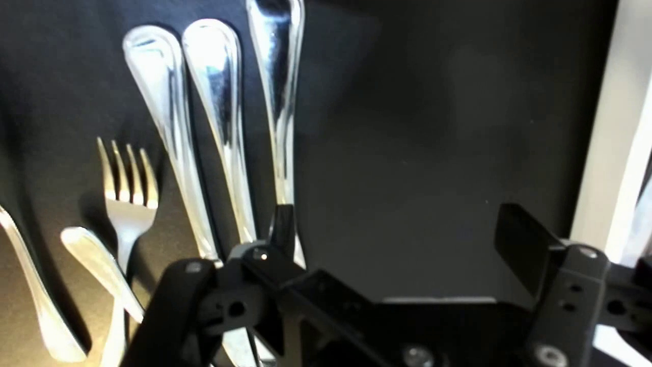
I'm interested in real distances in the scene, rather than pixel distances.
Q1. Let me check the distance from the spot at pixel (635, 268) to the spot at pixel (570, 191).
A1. 108 millimeters

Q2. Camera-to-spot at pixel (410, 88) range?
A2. 173 millimeters

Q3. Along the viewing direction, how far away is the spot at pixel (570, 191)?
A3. 208 millimeters

